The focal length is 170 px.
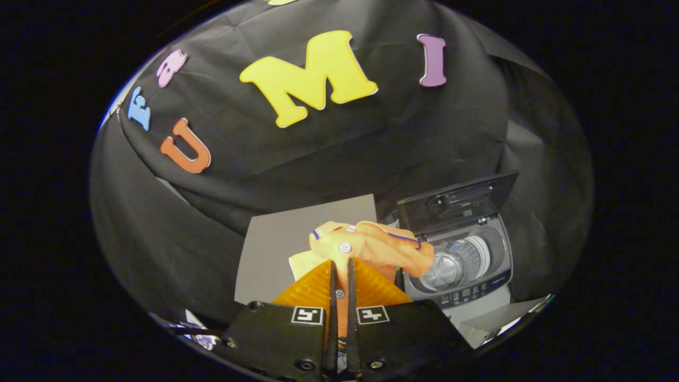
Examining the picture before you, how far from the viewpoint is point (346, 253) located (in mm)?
132

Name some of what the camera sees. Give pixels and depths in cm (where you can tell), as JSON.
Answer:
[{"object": "grey tabletop", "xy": [276, 249], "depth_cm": 32.2}, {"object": "washing machine", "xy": [472, 276]}]

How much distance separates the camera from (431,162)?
2.391ft

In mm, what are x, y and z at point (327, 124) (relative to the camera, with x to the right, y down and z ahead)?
(-55, -256, 516)

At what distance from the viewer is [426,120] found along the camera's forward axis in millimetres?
557

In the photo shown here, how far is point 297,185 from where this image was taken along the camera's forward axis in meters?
0.732

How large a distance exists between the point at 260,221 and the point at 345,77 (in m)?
0.507

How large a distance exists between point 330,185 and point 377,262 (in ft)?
2.119

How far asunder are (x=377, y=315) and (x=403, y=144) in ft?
2.242

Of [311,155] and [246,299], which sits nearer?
[246,299]

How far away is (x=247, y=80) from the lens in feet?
1.016

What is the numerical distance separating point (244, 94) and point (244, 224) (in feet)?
2.829

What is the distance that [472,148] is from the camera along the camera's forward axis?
62.2 centimetres

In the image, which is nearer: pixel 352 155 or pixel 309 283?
pixel 309 283

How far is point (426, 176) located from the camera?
2.639 ft

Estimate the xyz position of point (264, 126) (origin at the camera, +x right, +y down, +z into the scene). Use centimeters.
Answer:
(-25.6, -24.7, 46.9)

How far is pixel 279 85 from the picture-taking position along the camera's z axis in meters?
0.355

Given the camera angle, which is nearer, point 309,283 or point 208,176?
point 309,283
